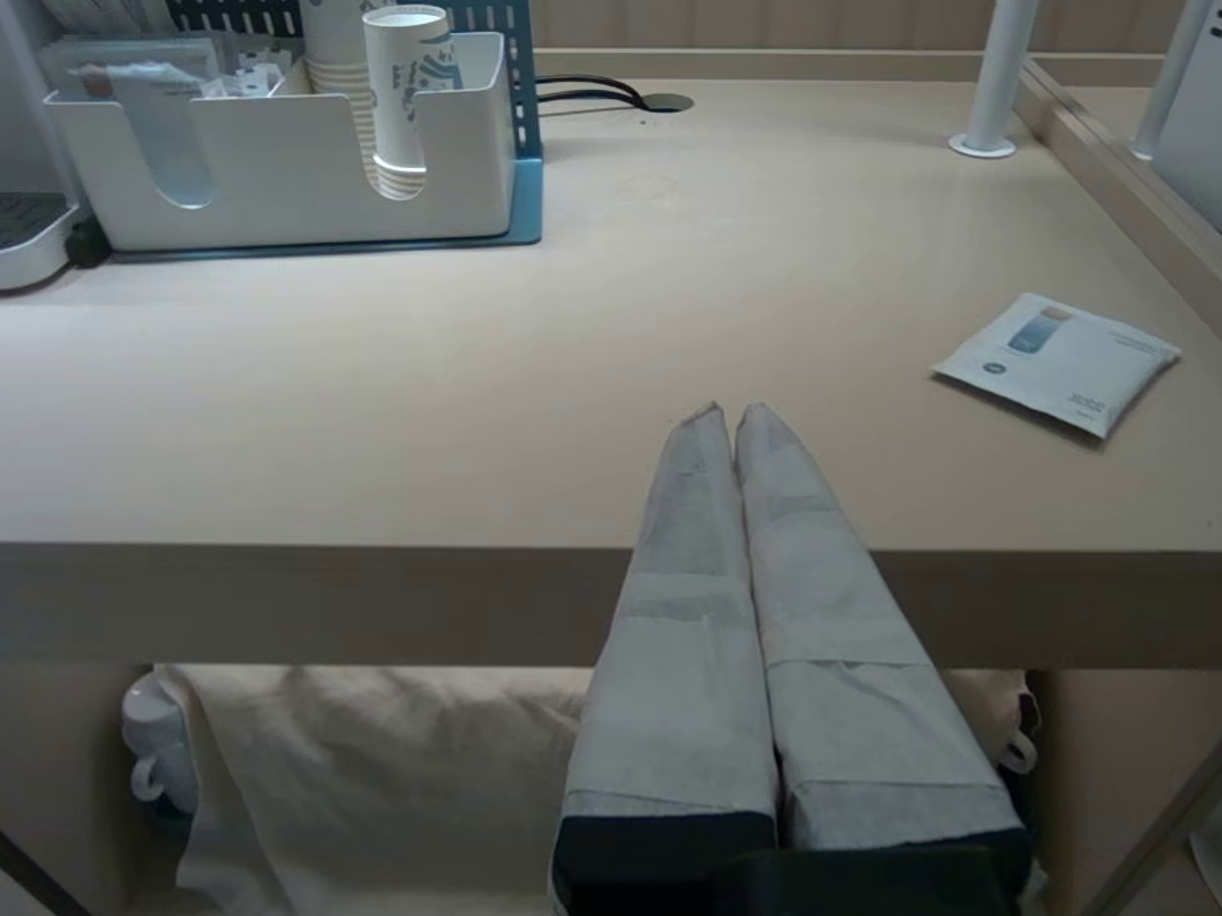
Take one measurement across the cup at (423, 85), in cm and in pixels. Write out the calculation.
Actual size ≈ 5.5 cm
Edge pixels: (374, 91), (462, 82)
Size in the image = sqrt((462 - 374)^2 + (91 - 82)^2) = 88 px
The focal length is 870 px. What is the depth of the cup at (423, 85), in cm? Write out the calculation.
Depth = focal length * actual size / size in the image = 870 * 5.5 / 88 = 54.4 cm
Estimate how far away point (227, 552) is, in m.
0.393
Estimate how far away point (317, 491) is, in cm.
41.4
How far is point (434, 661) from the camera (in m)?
0.448
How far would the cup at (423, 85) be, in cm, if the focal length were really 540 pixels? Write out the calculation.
Depth = focal length * actual size / size in the image = 540 * 5.5 / 88 = 33.8 cm
